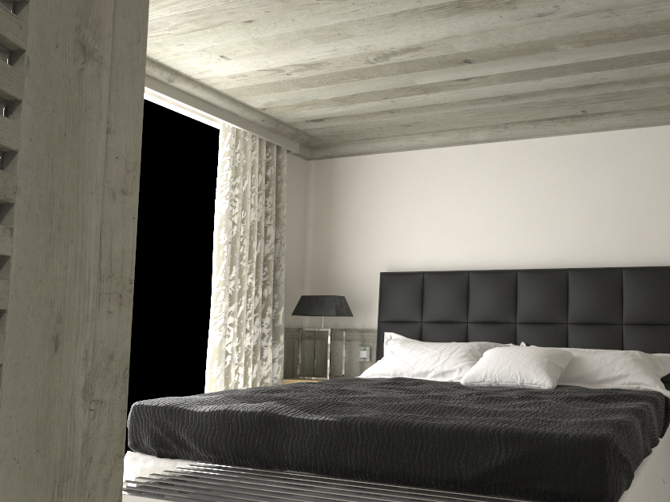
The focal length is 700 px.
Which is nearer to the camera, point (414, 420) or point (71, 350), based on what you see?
point (71, 350)

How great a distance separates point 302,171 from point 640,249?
3.05 meters

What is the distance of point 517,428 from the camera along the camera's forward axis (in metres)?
2.49

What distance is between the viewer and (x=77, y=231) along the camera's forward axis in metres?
1.05

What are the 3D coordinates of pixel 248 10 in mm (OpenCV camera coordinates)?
(-443, -1259, 3746)

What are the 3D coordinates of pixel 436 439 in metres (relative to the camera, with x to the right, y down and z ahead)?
(0.38, 0.71, 2.60)

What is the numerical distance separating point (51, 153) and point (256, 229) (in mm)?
4648

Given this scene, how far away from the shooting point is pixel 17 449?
0.92m

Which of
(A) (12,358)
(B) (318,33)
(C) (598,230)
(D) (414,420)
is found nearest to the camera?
(A) (12,358)

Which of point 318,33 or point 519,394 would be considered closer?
point 519,394

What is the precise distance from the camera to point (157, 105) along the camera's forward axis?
16.8 ft

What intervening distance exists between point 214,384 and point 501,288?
2.28 meters

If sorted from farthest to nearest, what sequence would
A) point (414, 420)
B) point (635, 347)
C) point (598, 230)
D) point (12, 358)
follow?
point (598, 230), point (635, 347), point (414, 420), point (12, 358)

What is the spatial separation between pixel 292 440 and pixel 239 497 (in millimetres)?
530

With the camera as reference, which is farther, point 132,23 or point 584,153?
point 584,153

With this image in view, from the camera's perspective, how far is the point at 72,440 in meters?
1.04

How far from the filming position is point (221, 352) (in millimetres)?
5242

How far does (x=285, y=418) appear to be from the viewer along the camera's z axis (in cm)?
296

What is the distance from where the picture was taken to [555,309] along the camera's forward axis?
201 inches

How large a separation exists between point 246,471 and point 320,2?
7.53 ft

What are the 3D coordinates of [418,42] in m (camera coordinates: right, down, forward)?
(0.48, -1.20, 4.01)

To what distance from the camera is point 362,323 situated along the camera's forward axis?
20.0 feet

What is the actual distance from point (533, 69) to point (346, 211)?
2418 mm
